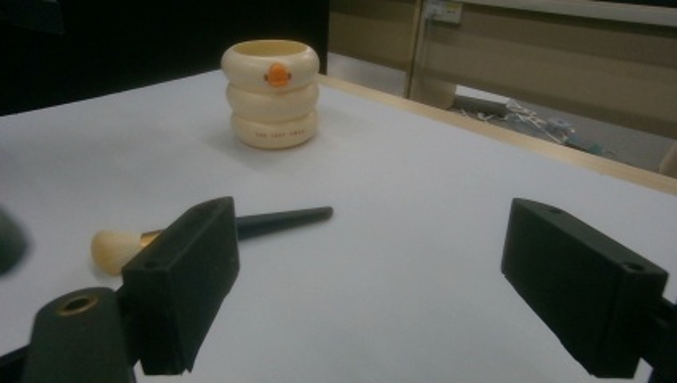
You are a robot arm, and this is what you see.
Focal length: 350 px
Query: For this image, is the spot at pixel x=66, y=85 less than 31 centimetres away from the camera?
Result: nope
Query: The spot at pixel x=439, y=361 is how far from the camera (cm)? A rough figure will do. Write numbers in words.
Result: nineteen centimetres
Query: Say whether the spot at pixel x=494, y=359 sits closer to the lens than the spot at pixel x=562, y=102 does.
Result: yep
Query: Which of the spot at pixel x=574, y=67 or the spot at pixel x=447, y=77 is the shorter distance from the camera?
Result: the spot at pixel x=574, y=67
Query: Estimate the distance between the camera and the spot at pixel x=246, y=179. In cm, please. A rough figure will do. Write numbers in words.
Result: thirty-four centimetres
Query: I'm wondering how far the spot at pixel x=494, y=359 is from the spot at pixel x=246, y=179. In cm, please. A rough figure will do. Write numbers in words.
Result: twenty-five centimetres
